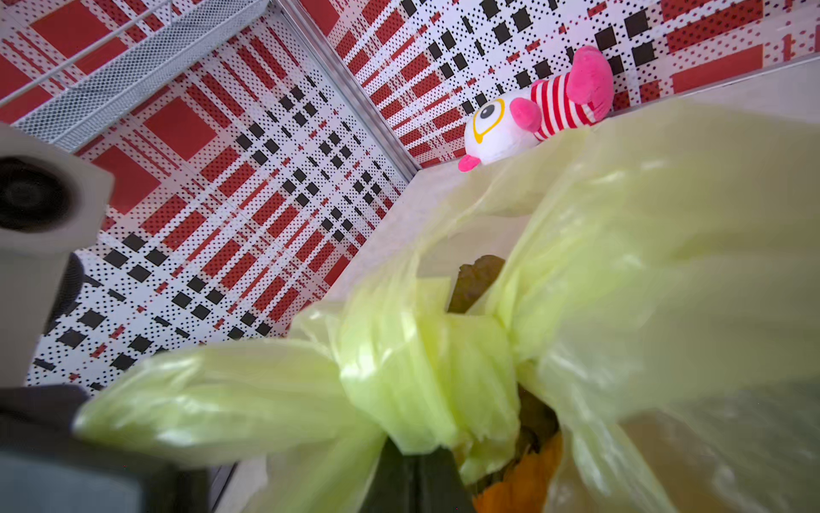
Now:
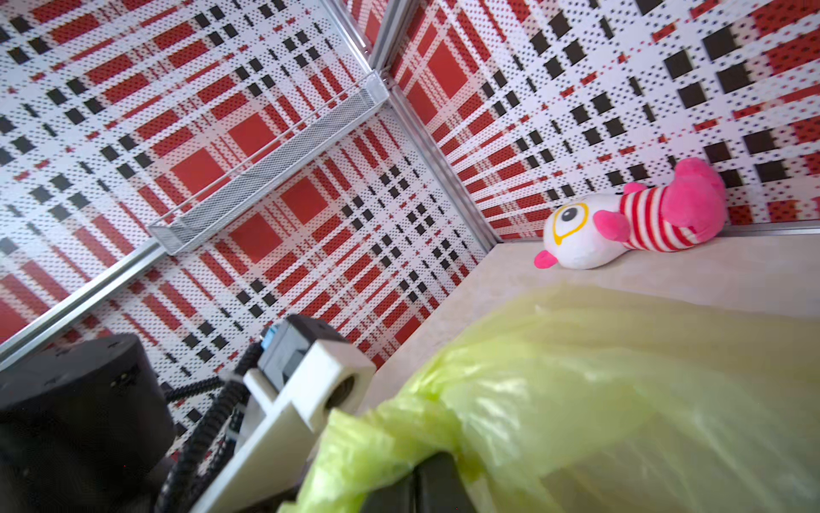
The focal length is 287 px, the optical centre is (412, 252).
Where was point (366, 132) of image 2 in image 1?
[252, 42]
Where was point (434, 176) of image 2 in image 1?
[345, 100]
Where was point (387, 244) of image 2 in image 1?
[301, 180]
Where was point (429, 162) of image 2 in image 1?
[336, 84]
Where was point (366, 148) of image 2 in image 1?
[257, 64]
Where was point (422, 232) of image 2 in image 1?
[339, 165]
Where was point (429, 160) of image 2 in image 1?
[336, 81]
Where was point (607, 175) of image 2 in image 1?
[516, 76]
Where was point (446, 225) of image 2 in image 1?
[364, 156]
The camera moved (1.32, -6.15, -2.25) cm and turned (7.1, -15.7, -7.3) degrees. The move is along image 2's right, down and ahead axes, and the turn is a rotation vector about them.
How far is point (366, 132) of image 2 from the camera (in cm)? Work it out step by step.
In image 1: (252, 42)
Lens distortion: small, but non-square pixels can throw off triangulation
Depth by eye ≈ 64.2 cm
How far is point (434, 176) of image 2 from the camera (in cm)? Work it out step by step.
In image 1: (345, 100)
Lens distortion: small, but non-square pixels can throw off triangulation
Depth by eye ≈ 69.1 cm
